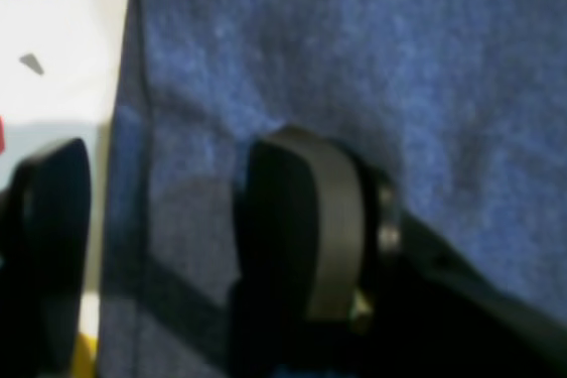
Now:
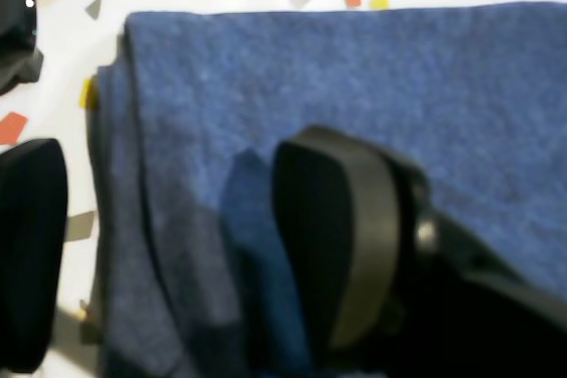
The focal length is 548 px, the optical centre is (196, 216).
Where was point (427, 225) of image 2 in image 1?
on the gripper
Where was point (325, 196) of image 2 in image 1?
on the gripper
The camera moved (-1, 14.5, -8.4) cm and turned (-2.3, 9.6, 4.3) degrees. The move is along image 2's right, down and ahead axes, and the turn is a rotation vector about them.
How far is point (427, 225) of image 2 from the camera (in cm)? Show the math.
In image 1: it moves with the camera, so can't triangulate
Depth by eye ≈ 8.1 cm
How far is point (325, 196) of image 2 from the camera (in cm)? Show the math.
In image 1: it moves with the camera, so can't triangulate
Depth by eye ≈ 9.0 cm
